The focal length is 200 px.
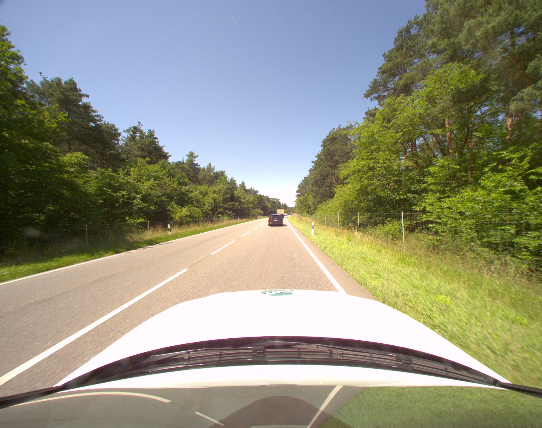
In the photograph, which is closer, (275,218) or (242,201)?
(275,218)

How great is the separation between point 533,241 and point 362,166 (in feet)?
35.1

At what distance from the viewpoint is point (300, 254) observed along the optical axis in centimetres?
756

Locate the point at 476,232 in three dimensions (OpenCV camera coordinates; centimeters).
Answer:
(713, 70, 718)

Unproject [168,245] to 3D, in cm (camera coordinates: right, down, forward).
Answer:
(-557, 167, 1058)

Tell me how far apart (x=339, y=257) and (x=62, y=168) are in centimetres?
1737

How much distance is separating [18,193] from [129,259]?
11.8 metres

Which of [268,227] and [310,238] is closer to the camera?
[310,238]

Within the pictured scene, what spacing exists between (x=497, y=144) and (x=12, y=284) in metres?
17.2

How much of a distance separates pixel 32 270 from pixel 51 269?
0.38m

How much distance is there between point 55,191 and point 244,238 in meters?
11.5

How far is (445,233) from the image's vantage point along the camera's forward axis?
8.47m

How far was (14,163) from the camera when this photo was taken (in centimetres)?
796

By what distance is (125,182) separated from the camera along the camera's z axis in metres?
22.7

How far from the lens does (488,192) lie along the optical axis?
665cm

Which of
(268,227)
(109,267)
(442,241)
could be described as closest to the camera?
(109,267)

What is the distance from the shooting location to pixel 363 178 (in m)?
16.3

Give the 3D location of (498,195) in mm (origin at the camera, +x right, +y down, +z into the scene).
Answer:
(6919, -519, 6262)

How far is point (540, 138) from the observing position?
792 centimetres

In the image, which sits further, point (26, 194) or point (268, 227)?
point (268, 227)

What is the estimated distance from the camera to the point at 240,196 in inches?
2377

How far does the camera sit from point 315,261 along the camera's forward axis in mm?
6345

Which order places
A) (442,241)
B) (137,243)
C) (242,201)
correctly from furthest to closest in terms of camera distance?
(242,201) > (137,243) > (442,241)
